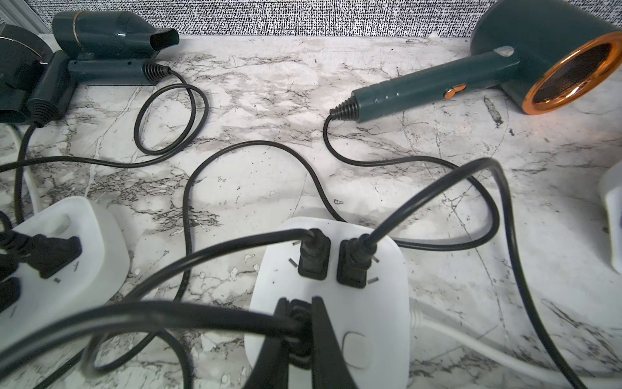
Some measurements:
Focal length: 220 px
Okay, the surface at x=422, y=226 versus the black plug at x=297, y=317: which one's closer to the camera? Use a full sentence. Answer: Of the surface at x=422, y=226 and the black plug at x=297, y=317, the camera is closer to the black plug at x=297, y=317.
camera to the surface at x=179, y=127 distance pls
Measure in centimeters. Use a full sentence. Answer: The camera sees the surface at x=179, y=127 at a depth of 27.3 cm.
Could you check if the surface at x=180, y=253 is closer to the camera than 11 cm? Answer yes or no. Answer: no
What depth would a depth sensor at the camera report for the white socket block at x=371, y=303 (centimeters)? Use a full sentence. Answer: The distance between the camera and the white socket block at x=371, y=303 comes out to 13.4 cm.
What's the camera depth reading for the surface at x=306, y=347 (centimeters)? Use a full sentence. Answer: Judging by eye, the surface at x=306, y=347 is 7.8 cm from the camera.
